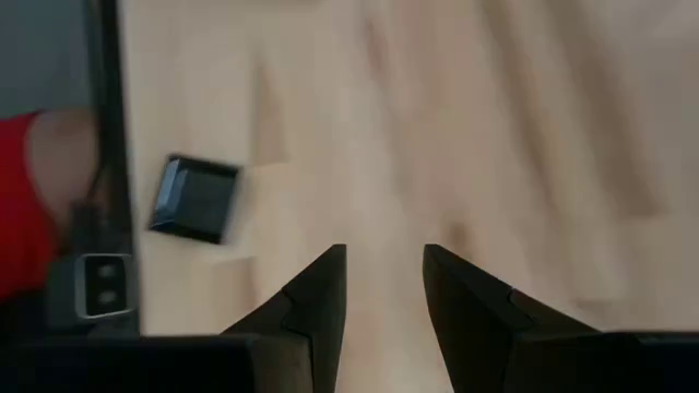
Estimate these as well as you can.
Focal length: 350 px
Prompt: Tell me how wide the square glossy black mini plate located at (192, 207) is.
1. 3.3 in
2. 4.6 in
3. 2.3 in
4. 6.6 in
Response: 3

